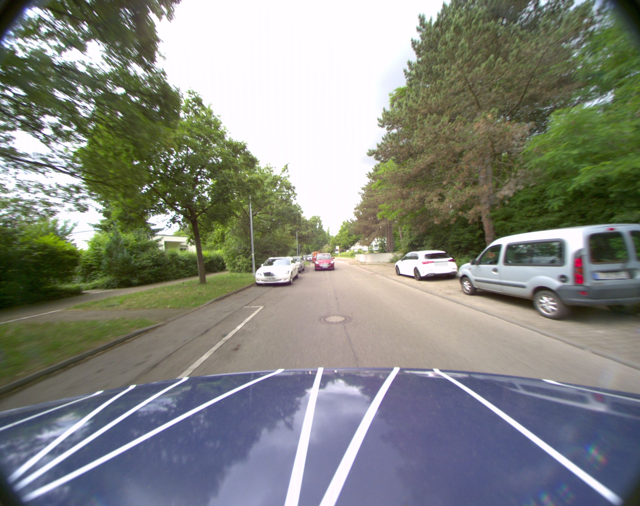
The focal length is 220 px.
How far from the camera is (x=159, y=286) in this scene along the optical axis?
13.2 metres

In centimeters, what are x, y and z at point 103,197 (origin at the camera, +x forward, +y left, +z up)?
(597, 578, 154)

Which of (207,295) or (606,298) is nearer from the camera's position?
(606,298)

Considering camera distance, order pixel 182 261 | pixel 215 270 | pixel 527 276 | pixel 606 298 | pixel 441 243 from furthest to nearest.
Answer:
pixel 215 270 → pixel 182 261 → pixel 441 243 → pixel 527 276 → pixel 606 298

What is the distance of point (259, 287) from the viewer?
11713 millimetres

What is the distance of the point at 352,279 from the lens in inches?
570

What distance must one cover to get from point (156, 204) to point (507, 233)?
16972mm

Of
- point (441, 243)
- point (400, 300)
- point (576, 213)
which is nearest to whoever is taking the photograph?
point (400, 300)

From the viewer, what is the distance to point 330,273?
1944cm

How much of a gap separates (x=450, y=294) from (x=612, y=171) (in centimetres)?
518

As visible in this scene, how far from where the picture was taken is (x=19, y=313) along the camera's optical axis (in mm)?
7506

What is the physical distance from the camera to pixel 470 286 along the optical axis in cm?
698

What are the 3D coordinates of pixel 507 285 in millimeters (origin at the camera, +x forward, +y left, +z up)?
(5466, -4525, -724)

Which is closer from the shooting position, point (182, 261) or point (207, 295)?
point (207, 295)

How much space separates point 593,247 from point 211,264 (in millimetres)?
23837

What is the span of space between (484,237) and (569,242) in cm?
1223

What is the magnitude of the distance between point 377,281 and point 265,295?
669 cm

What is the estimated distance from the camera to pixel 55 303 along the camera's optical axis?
9.07 meters

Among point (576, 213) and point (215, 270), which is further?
point (215, 270)

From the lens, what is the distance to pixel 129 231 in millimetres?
10524

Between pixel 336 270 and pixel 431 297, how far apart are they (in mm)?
14948

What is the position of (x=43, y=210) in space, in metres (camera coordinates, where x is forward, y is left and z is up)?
(5.42, 6.69, 1.09)

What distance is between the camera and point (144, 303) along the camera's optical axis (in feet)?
25.7
